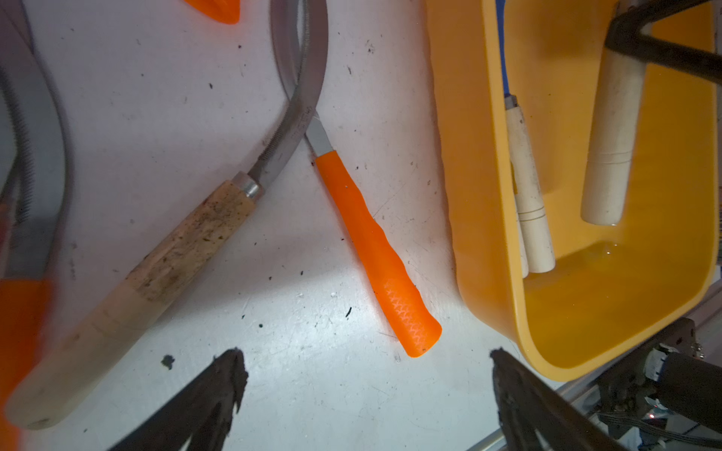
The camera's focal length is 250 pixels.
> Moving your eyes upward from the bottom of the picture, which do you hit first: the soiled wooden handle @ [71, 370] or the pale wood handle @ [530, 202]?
The soiled wooden handle
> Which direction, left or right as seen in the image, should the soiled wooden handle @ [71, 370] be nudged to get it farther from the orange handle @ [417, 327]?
Left
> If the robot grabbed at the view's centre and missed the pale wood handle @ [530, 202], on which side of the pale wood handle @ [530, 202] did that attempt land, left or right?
Left
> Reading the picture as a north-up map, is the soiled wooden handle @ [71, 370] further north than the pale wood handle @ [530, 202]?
No
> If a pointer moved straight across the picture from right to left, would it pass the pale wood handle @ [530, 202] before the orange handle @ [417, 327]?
Yes
